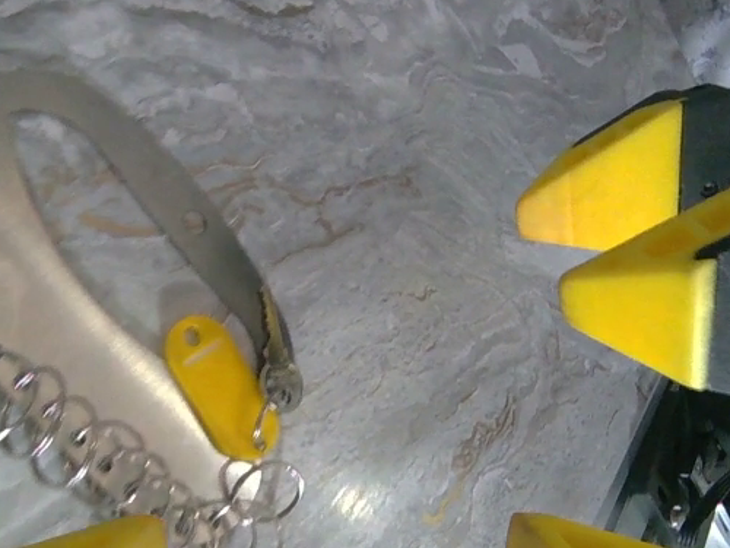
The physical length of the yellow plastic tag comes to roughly 5 cm.
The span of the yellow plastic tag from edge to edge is 2 cm.
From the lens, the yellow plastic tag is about 17 cm away.
